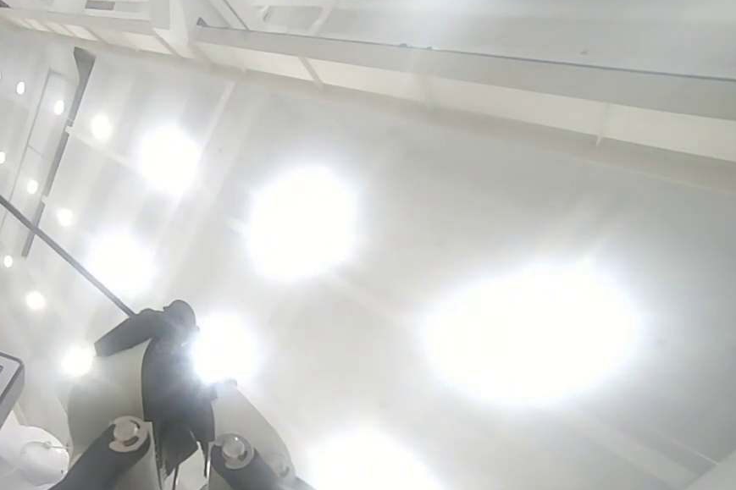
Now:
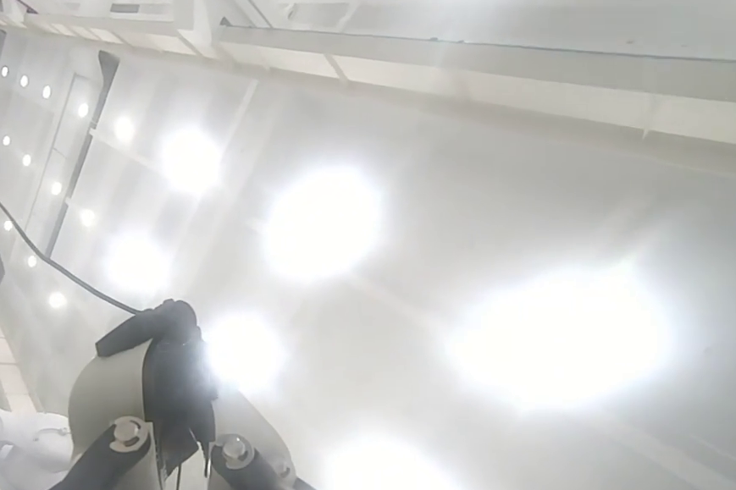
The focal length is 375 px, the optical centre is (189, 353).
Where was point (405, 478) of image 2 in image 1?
[383, 472]
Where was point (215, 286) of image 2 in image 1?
[197, 286]
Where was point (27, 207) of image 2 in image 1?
[2, 206]
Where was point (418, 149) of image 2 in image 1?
[391, 152]
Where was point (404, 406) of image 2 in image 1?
[381, 402]
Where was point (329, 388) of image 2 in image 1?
[309, 385]
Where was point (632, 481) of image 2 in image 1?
[592, 469]
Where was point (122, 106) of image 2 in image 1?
[99, 104]
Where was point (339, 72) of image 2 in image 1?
[314, 75]
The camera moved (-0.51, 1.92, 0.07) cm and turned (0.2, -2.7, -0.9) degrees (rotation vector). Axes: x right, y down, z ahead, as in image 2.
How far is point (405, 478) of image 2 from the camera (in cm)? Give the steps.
Match in image 1: (383, 472)
Lens distortion: small
With the camera's turn undone = (383, 472) rotated by (-0.2, 2.7, 0.9) degrees = (404, 480)
Shift in y = 480 - 478 = 2 px, too small to triangulate
Depth by eye ≈ 395.4 cm
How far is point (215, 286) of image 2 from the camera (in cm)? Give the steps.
Match in image 1: (197, 286)
Lens distortion: small
With the camera's turn undone = (197, 286) rotated by (-0.2, 2.7, 0.9) degrees = (216, 287)
Shift in x = 216 - 215 = 1 px, too small to triangulate
Depth by eye ≈ 488.8 cm
